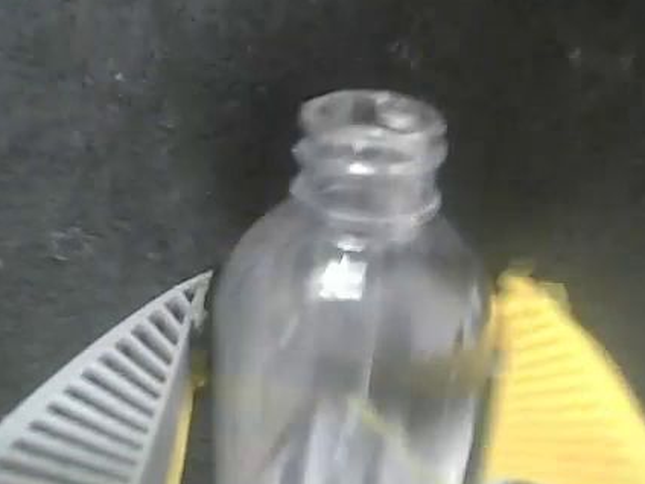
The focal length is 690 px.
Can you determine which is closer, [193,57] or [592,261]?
[193,57]

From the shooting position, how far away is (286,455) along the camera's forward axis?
0.344 feet

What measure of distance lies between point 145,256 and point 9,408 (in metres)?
0.052

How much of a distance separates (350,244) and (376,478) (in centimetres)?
3.4

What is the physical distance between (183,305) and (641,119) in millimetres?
94

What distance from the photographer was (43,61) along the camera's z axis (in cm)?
11.3

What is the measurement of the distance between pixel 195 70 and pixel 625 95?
0.265 ft

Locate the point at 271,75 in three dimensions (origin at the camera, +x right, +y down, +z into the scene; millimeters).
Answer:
(-9, -29, 119)

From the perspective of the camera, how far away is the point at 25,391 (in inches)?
6.03

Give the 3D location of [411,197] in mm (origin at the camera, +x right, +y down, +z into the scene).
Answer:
(13, -7, 105)

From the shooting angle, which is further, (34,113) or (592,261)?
(592,261)

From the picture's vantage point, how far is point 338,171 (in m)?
0.103

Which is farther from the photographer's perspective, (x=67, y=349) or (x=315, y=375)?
(x=67, y=349)

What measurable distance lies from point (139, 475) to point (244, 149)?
6.1cm

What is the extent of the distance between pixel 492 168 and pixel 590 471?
0.065 meters

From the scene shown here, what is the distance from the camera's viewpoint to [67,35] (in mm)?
111

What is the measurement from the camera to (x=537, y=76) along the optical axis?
0.128 metres

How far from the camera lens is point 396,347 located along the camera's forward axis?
0.103 m

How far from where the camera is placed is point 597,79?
0.129 metres

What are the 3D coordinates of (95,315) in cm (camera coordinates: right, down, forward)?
(-4.7, 1.5, 14.4)

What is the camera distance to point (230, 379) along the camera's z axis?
0.108 meters
